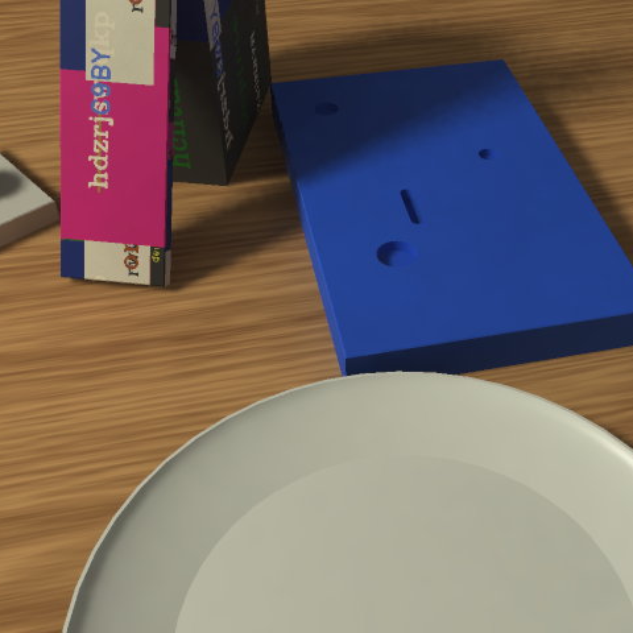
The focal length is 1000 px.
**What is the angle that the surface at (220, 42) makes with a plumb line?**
0 degrees

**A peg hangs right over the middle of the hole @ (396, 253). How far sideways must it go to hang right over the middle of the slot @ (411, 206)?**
3.1 cm

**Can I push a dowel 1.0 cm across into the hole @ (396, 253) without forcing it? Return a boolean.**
true

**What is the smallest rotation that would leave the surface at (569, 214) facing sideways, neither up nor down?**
90 degrees

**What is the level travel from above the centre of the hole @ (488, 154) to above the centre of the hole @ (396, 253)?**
7.9 cm

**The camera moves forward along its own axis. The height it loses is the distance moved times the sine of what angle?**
43 degrees

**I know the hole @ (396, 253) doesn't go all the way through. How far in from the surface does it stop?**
0.5 cm

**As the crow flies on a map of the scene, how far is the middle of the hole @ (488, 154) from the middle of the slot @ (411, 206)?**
5.1 cm

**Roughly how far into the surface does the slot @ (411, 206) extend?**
0.6 cm

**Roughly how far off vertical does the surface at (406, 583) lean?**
90 degrees

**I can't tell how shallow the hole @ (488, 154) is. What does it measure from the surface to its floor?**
0.4 cm

